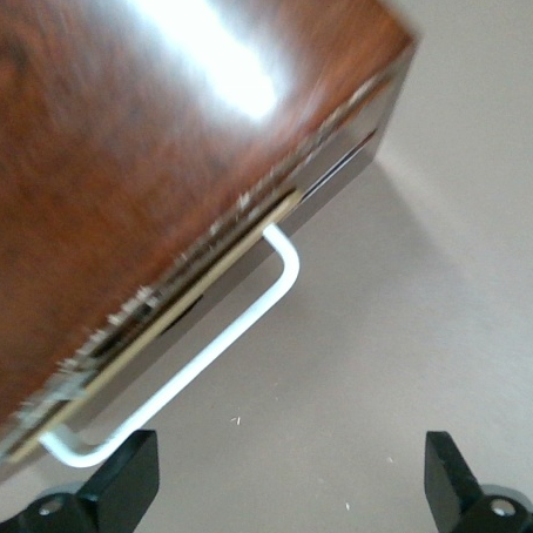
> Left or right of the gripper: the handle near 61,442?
Left.
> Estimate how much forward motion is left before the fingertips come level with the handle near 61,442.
I'd say 0.070 meters.
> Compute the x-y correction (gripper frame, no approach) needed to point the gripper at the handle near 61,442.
Go 0.125 meters to the left and 0.027 meters down.
